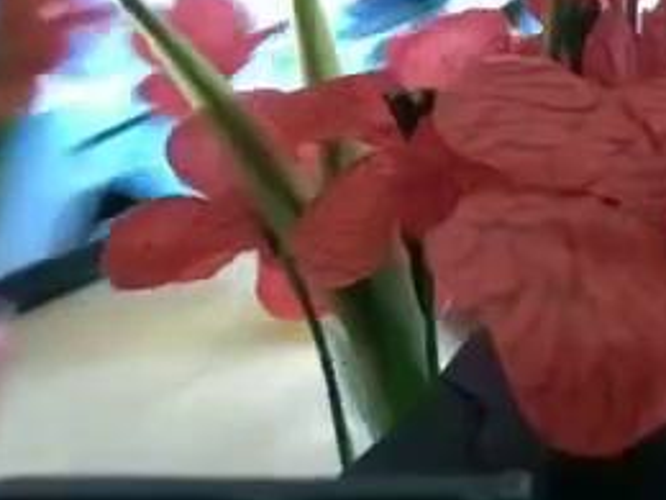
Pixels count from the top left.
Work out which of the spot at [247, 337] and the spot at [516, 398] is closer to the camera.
spot at [516, 398]
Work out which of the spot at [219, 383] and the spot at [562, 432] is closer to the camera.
spot at [562, 432]
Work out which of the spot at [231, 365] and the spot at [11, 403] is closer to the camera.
spot at [11, 403]
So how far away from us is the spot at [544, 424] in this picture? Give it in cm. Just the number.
6.8
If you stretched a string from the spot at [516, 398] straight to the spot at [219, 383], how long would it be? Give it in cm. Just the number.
51.6
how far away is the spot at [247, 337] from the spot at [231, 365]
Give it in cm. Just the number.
3.0
